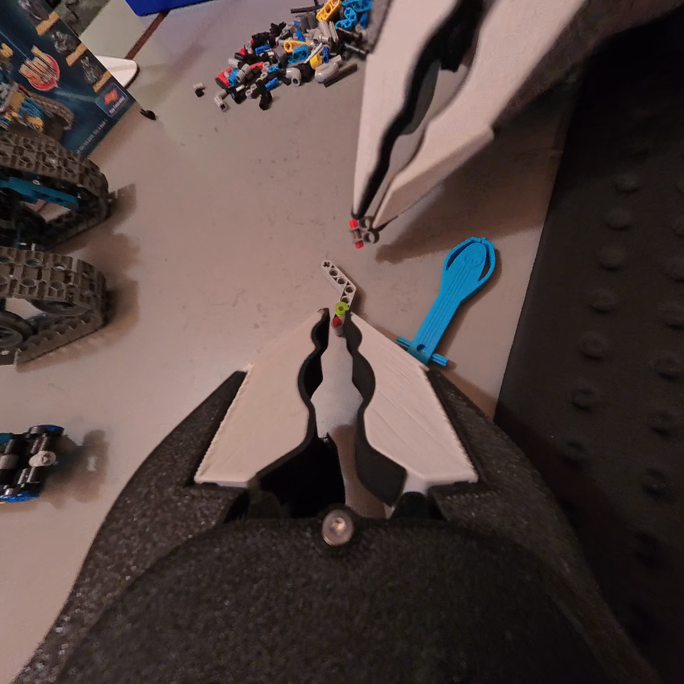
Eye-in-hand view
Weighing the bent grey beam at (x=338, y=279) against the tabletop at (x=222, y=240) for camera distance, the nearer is the bent grey beam.
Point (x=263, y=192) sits 227 millimeters from the camera.
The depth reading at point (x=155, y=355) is 200 millimeters.
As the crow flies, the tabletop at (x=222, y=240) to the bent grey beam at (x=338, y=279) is 109 millimeters.
